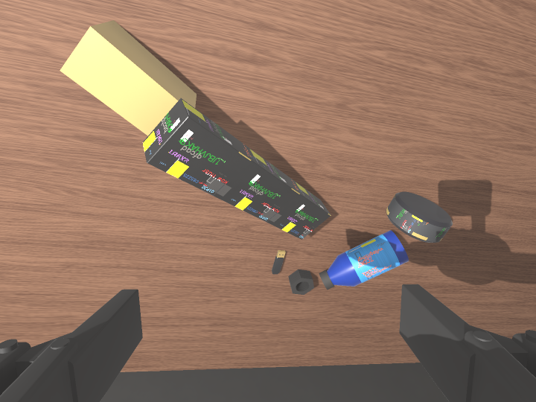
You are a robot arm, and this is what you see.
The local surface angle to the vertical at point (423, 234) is 69°.
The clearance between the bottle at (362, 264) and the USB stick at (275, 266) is 2.5 inches.
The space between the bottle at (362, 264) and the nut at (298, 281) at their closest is 0.6 inches.
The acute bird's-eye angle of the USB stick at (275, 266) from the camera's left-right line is 78°.
